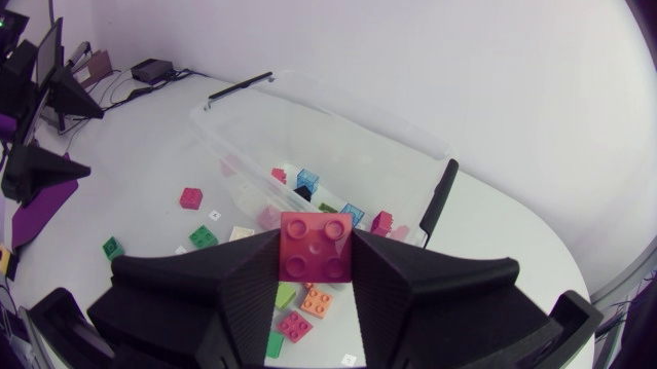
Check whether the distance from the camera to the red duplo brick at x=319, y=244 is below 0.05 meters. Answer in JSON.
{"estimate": false}
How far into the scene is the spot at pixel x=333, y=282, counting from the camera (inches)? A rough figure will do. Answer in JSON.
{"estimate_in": 4}
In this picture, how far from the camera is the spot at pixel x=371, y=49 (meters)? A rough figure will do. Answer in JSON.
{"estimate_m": 0.43}
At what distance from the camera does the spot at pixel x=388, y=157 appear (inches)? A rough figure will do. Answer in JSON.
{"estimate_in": 12}
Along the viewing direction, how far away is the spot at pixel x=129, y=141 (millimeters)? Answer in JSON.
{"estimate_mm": 435}
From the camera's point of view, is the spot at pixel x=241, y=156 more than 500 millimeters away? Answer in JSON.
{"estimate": false}
